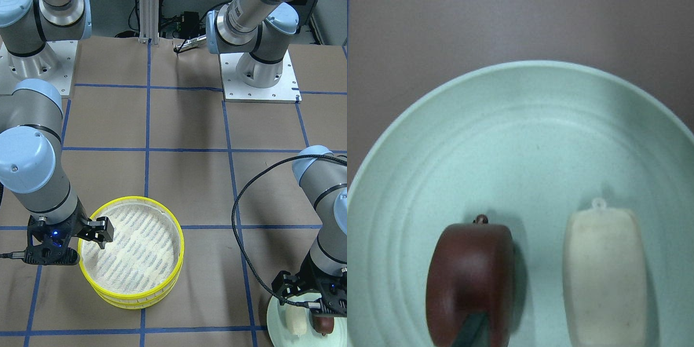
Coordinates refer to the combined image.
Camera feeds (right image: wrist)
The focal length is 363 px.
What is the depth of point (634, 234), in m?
0.162
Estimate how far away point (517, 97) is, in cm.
20.3
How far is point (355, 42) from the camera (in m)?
0.224
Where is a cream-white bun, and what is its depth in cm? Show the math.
Pixel: (605, 278)
Edge pixels: (563, 277), (646, 274)
Size in the image = √((646 - 563)² + (277 - 274)²) = 83 px
Physical size ≈ 3.7 cm
Depth = focal length · physical size / size in the image = 363 · 3.7 / 83 = 16.2 cm
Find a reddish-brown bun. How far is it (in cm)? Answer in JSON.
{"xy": [473, 283], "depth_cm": 16.3}
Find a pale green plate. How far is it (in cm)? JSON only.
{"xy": [535, 133], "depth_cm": 20.8}
